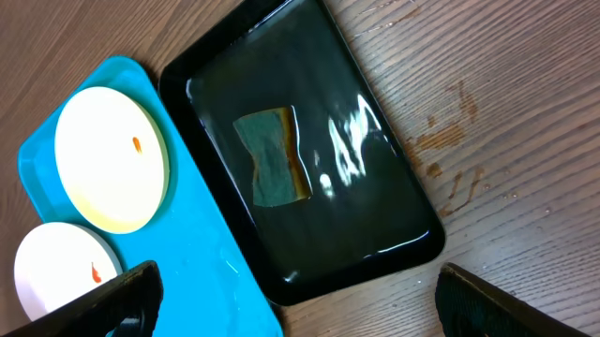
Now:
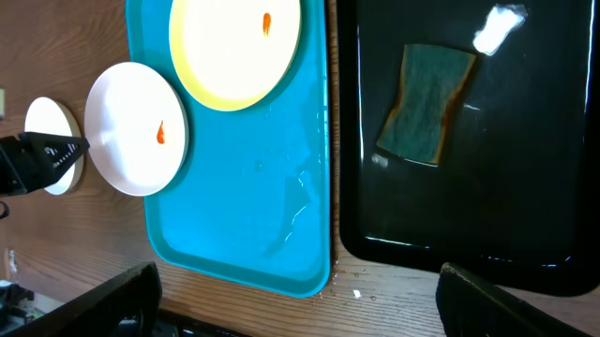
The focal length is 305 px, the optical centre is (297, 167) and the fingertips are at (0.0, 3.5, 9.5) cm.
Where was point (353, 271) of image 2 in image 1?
[302, 316]
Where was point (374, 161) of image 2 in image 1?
[259, 218]
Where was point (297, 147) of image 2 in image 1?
[206, 233]
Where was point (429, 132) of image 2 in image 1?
[283, 178]
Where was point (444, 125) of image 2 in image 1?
[292, 166]
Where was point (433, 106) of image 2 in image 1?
[276, 157]
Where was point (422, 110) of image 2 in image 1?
[267, 165]
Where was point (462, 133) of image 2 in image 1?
[306, 165]
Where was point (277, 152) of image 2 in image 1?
[193, 244]
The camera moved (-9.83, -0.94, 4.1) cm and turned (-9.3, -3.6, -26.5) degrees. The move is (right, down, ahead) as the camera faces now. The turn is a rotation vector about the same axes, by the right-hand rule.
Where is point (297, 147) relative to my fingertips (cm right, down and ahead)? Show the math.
Match in image 1: (206, 233)
Lens distortion: small
Corrected for the turn = (206, 233) rotated by (9.3, 3.6, 26.5) degrees = (219, 142)
Shift in x = 219 - 297 = -78 px
Pixels from centre = 219 - 297 = -78 px
Depth = (focal length * move right - pixels from centre * move ahead) / shift = (305 * (-9.83) - (-78) * 4.1) / (-78) = (-2998.15 - (-319.8)) / (-78) = -2678.35 / (-78) = 34.3 cm
Right of the camera = (x - centre x) * depth / focal length = (297 - 297) * 34.3 / 305 = 0.0 cm
Down from the camera = (y - centre y) * depth / focal length = (147 - 167) * 34.3 / 305 = -2.2 cm
From the fingertips = (right, down, depth) - fingertips = (0.0, -2.2, 34.3) - (0.0, 3.5, 9.5) = (0.0, -5.7, 24.8) cm
If I closed now, would that point be between the fingertips? no
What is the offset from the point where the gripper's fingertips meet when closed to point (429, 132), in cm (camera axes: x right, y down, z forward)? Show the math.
Match in image 1: (283, 178)
Lens distortion: small
Corrected for the turn = (283, 178) rotated by (9.3, 3.6, 26.5) degrees = (309, 127)
Shift in x = 309 - 429 = -120 px
Pixels from centre = 309 - 297 = 12 px
Depth = (focal length * move right - pixels from centre * move ahead) / shift = (305 * (-9.83) - 12 * 4.1) / (-120) = (-2998.15 - 49.2) / (-120) = -3047.35 / (-120) = 25.4 cm
Right of the camera = (x - centre x) * depth / focal length = (429 - 297) * 25.4 / 305 = 11.0 cm
Down from the camera = (y - centre y) * depth / focal length = (132 - 167) * 25.4 / 305 = -2.9 cm
From the fingertips = (right, down, depth) - fingertips = (11.0, -2.9, 25.4) - (0.0, 3.5, 9.5) = (11.0, -6.4, 15.9) cm
If I closed now, would that point be between the fingertips? no
